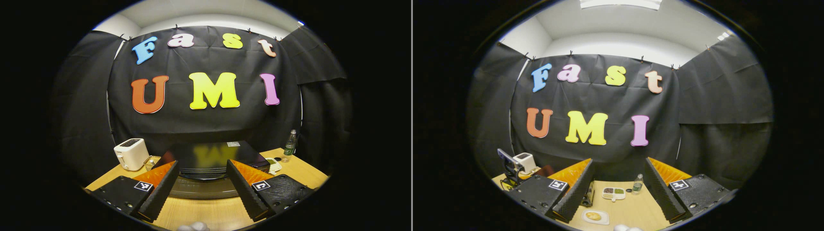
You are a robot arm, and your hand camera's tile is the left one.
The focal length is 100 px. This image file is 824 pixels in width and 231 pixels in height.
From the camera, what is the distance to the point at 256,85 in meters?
0.619

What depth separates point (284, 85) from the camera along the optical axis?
0.623 m

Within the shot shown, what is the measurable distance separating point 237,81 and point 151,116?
2.060 feet

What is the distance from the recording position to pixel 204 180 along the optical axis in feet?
0.626

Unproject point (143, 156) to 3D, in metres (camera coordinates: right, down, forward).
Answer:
(-0.343, 0.255, 0.465)

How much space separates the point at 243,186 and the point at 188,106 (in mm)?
574

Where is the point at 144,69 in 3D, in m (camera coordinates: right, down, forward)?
(-0.439, -0.395, 0.579)

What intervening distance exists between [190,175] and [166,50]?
0.852 m

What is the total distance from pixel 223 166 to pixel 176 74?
63.4 centimetres

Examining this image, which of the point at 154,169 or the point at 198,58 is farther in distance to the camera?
the point at 198,58

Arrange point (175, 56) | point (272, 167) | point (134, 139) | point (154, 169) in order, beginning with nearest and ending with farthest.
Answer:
point (154, 169)
point (272, 167)
point (134, 139)
point (175, 56)

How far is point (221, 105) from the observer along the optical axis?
62.8cm

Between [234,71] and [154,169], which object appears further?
[234,71]

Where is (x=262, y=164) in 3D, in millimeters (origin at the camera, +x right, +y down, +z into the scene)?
(149, 138, 208)

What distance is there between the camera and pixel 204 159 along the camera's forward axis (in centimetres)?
26.9

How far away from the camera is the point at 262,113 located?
24.81 inches

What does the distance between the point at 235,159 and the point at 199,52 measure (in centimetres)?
76.3

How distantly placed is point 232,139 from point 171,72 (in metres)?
0.651

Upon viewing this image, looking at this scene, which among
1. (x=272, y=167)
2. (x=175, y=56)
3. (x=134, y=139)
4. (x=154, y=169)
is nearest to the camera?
(x=154, y=169)

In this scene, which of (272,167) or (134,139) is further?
(134,139)

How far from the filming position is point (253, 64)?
610mm

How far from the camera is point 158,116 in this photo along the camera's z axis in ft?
1.968

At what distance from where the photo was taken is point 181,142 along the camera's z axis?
2.023 feet
